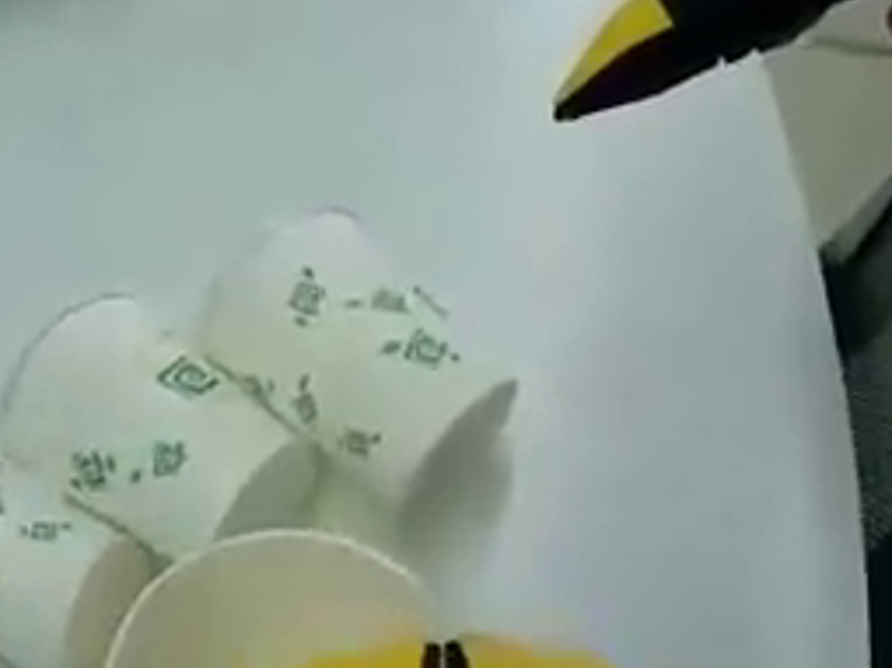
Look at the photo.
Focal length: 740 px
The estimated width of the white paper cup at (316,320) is 5.8 centimeters.
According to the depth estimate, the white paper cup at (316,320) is 21.6 centimeters from the camera.
